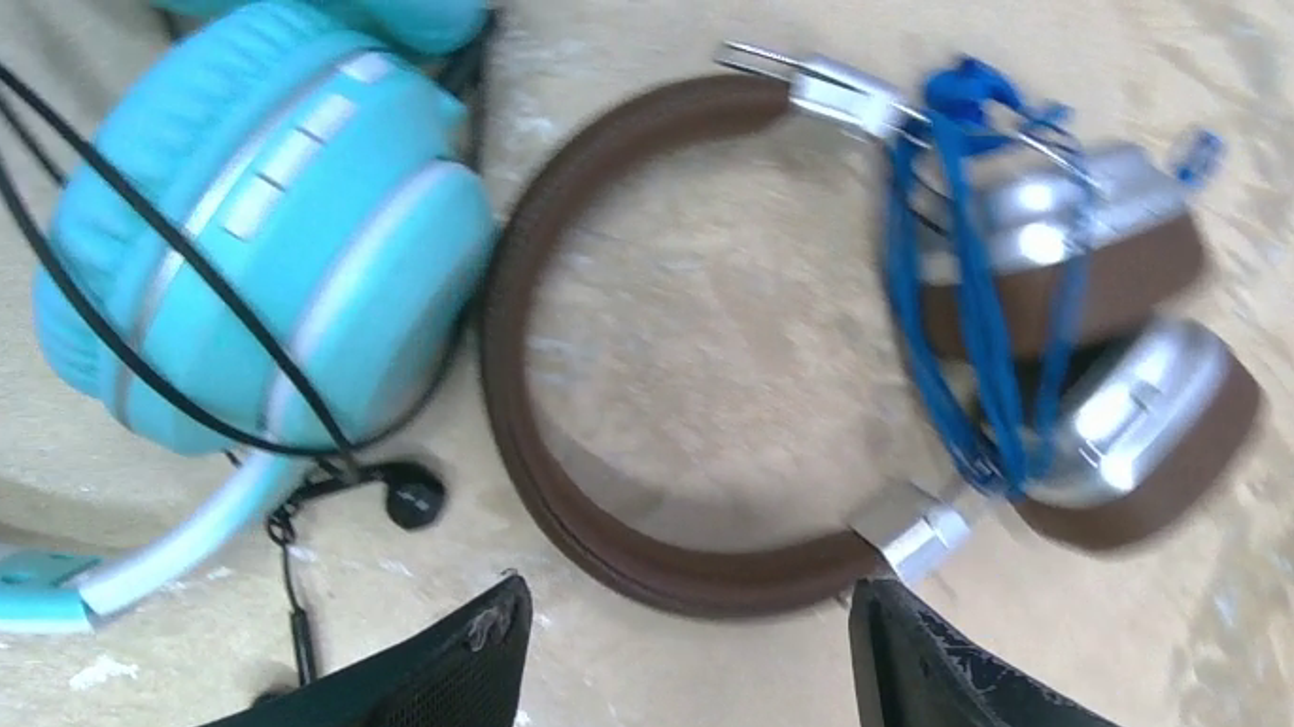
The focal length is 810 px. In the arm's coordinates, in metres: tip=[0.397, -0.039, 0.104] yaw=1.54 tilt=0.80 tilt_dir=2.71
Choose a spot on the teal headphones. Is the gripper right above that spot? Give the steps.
Teal headphones: pixel (263, 250)
Going straight down, the gripper lands at: (617, 527)
Gap right in the picture ≈ -0.071 m
Gap up in the picture ≈ 0.060 m
Picture right, in the arm's axes = (cos(yaw), sin(yaw)) = (cos(1.54), sin(1.54)) = (0.031, 1.000)
Picture up, in the arm's axes = (-sin(yaw), cos(yaw)) = (-1.000, 0.031)
Move = gap right × picture right + gap up × picture up = -0.071 × (0.031, 1.000) + 0.060 × (-1.000, 0.031) = (-0.062, -0.069) m
New position = tip + move = (0.397, -0.039) + (-0.062, -0.069) = (0.335, -0.108) m
Distance to move = √((-0.062)² + (-0.069)²) = 0.093 m
Lined up (within 0.02 m)? 0.093 ≥ 0.02, so no
